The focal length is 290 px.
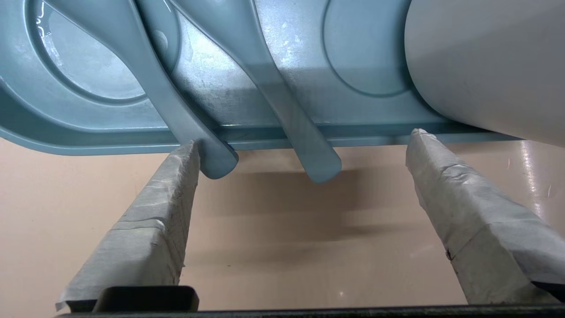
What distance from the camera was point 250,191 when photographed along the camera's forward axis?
21.2 centimetres

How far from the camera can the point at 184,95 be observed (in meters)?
0.164

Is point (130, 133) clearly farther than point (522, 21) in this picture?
Yes

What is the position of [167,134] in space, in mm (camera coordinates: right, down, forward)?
(-64, -15, 159)

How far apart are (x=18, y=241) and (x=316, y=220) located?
0.224m

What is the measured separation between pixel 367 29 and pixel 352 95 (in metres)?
0.038

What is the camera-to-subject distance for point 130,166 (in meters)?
0.201

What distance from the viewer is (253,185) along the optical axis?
211 millimetres

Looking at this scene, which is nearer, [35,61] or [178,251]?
[178,251]

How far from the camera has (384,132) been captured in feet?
0.527

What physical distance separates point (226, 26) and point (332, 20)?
6.0 centimetres

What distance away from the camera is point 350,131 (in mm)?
164

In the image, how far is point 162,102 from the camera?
5.46 inches

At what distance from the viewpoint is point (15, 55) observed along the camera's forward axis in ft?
0.488

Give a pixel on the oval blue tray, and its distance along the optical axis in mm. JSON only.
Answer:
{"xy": [88, 144], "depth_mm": 149}

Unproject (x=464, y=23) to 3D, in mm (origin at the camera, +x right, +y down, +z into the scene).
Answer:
(68, -51, 105)

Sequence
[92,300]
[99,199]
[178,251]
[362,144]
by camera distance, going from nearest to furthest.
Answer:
[92,300]
[178,251]
[362,144]
[99,199]

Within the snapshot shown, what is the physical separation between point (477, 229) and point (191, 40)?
0.157 metres
